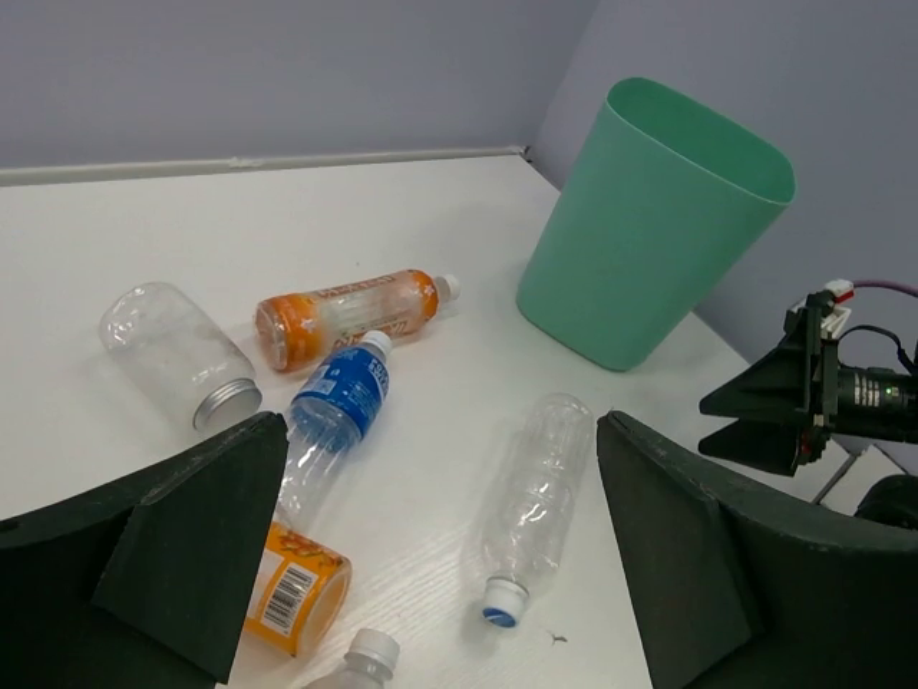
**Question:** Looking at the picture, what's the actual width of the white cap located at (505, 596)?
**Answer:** 0.03 m

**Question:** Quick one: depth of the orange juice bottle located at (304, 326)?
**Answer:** 0.48 m

